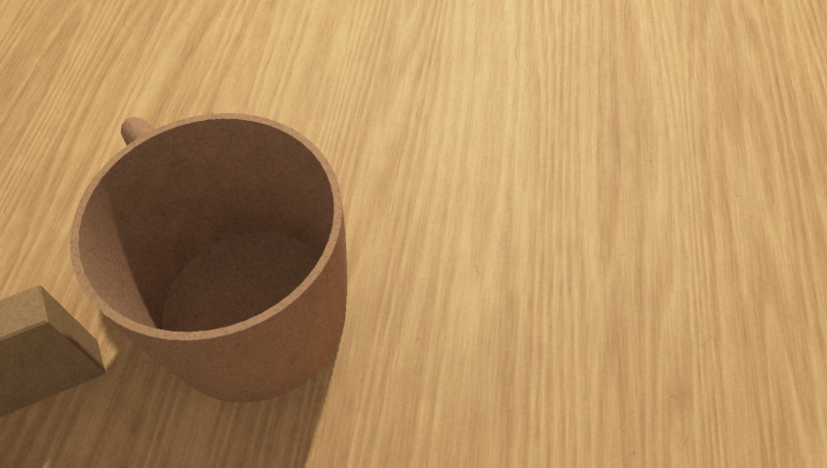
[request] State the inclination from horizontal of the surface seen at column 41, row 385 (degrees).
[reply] About 90°.
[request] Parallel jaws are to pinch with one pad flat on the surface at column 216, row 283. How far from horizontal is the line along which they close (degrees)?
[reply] About 90°.
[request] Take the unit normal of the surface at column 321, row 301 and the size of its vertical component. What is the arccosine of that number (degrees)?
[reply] About 88°.
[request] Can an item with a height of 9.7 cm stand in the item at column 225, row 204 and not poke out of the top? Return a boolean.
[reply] False
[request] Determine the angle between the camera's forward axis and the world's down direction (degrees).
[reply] About 31°.
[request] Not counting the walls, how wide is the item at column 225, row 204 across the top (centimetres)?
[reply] About 8.0 cm.
